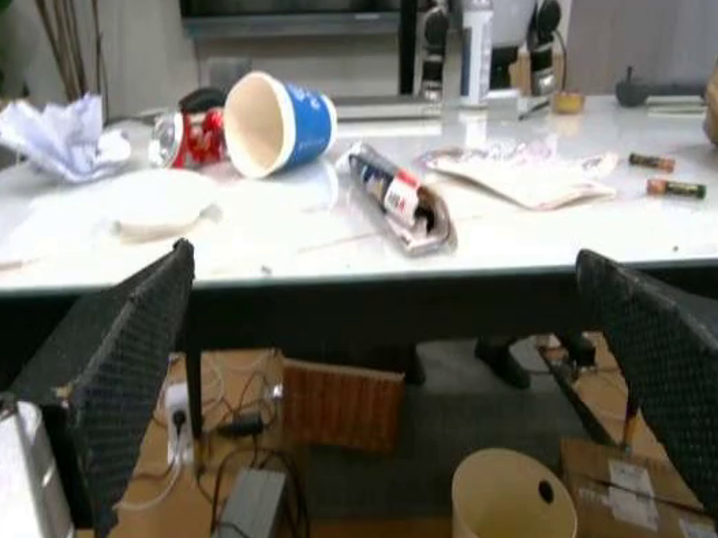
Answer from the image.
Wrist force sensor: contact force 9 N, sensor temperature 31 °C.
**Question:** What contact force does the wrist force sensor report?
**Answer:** The wrist force sensor reports a contact force of 9 N.

**Question:** Tell me the distance from the viewpoint to the blue-white cup @ (280, 124).
**Answer:** That's 483mm.

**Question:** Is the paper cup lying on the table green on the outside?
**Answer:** No, the outside of the paper cup is blue rather than green.

**Question:** What is the depth value of the flat packet @ (524, 172)?
**Answer:** I'd say 443mm.

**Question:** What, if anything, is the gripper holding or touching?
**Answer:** The gripper does not appear to be holding or touching anything, as the space between its fingers is open.

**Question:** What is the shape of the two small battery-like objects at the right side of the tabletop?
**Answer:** Small cylinders

